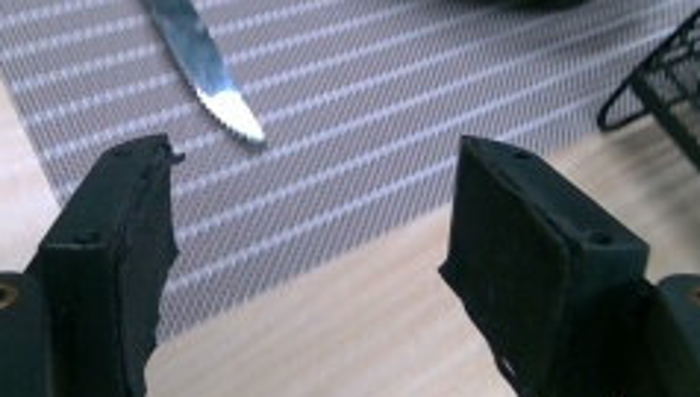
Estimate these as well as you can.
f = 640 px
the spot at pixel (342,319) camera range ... 187mm
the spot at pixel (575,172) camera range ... 243mm
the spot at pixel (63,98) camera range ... 184mm
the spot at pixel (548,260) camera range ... 81mm
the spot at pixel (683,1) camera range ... 314mm
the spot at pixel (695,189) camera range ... 260mm
